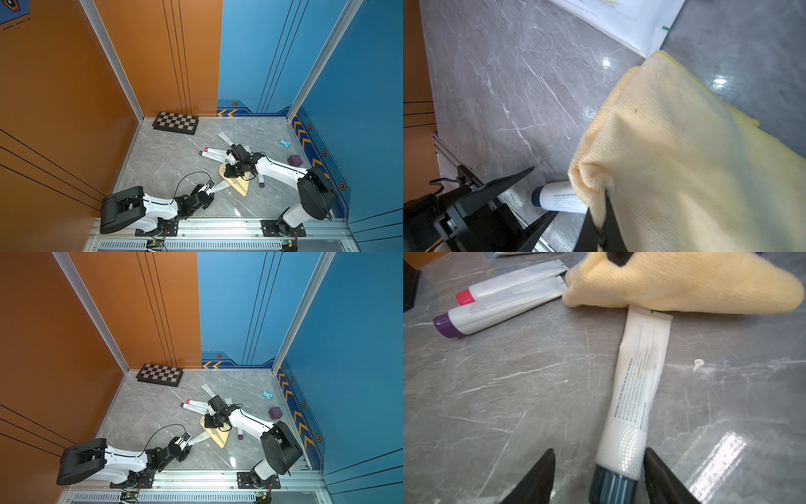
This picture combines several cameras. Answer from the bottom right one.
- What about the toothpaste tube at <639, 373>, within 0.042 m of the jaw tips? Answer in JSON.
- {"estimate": false}
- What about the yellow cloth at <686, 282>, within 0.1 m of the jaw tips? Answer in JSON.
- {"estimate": false}
